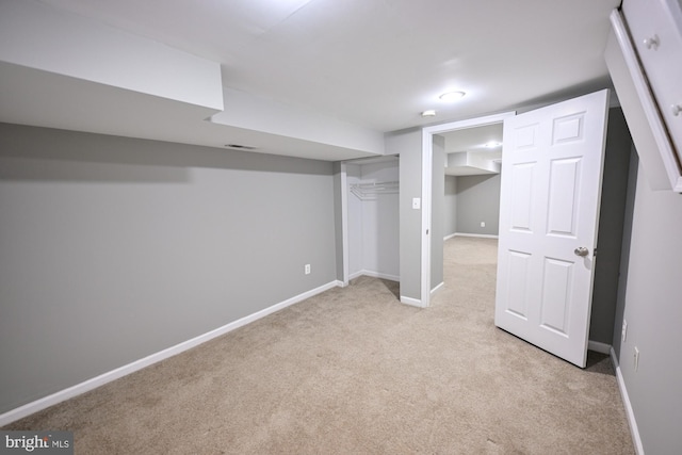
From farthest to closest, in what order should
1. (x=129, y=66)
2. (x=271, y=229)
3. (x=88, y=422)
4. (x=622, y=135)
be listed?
1. (x=271, y=229)
2. (x=622, y=135)
3. (x=88, y=422)
4. (x=129, y=66)

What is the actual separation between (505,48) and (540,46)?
0.18m

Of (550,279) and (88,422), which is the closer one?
(88,422)

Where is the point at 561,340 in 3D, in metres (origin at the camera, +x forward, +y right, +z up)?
(2.16, 1.76, -0.90)

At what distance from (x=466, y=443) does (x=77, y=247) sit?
109 inches

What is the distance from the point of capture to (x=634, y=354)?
1.59 meters

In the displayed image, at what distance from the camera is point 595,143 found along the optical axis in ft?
6.16

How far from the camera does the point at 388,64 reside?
1596 mm

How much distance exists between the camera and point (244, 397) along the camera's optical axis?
1865 millimetres

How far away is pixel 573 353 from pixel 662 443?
3.48 feet

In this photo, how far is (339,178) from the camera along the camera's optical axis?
3828mm

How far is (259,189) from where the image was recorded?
301 cm

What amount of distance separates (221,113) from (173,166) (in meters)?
0.86

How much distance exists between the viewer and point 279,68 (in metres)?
1.63

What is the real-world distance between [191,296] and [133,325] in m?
0.46

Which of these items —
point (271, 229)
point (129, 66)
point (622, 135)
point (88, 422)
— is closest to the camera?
point (129, 66)

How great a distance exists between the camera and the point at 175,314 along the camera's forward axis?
2410 mm

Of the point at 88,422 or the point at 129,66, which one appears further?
the point at 88,422

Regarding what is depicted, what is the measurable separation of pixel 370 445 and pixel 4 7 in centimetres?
247

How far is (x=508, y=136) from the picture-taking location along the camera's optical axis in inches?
95.7

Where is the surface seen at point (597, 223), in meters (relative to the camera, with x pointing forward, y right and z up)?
(1.92, 1.82, 0.03)

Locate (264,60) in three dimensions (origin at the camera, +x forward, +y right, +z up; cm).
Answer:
(153, -43, 95)

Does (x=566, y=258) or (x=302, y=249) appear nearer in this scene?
(x=566, y=258)
